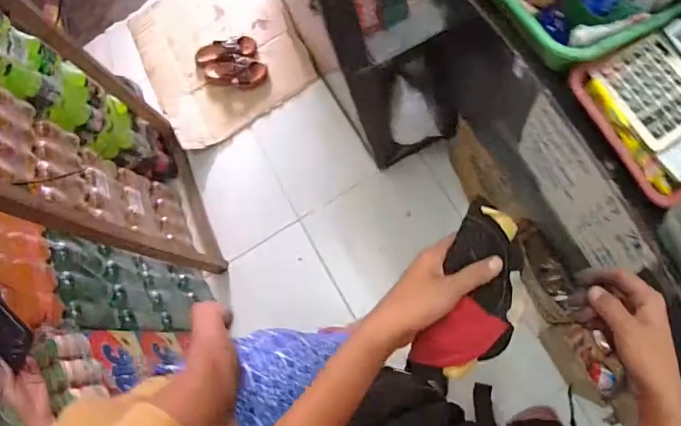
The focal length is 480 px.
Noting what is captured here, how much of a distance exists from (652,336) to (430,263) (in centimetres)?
20.6

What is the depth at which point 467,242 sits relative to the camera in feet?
1.36

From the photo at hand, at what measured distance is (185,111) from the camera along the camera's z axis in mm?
1529

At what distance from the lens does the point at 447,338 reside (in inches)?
16.28

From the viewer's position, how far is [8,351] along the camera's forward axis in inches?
21.34

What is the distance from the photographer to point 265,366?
648 millimetres

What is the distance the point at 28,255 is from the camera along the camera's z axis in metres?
0.69

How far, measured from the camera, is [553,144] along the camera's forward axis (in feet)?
2.20

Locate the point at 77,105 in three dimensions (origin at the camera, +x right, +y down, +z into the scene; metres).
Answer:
(-0.669, -0.263, 1.061)

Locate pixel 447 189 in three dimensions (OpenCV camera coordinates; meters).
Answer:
(0.306, -0.067, 1.359)

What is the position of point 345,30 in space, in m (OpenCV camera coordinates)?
(0.003, -0.278, 0.698)

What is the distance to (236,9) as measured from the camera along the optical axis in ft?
5.33

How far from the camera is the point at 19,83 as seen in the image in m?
0.81
